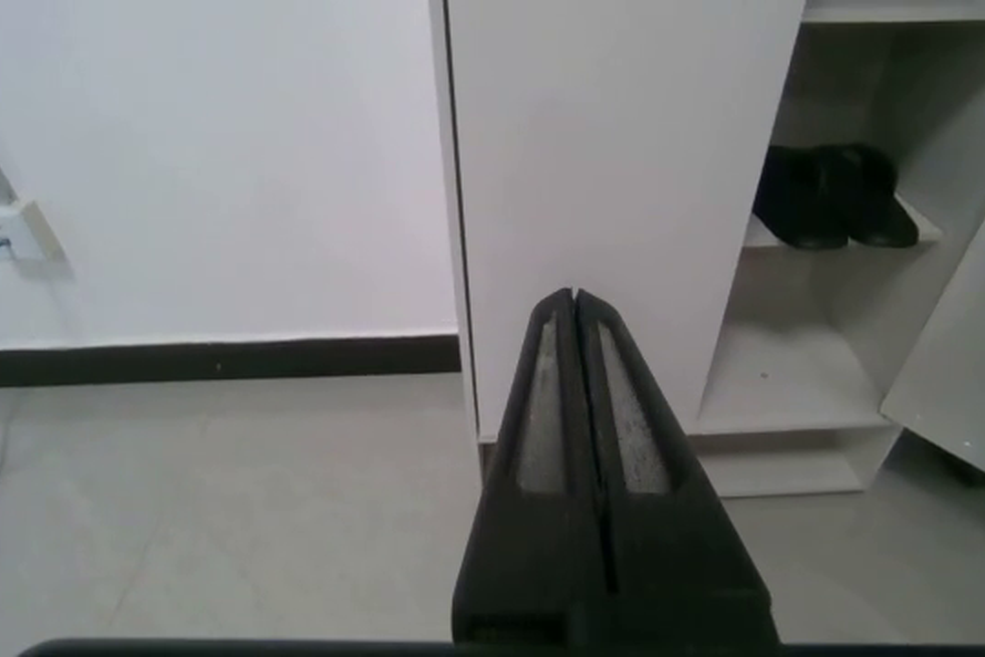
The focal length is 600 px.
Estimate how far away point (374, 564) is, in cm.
59.7
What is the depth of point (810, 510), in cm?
65.4
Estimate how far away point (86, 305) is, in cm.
69.2
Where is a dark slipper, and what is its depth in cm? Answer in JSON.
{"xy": [792, 210], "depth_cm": 51.4}
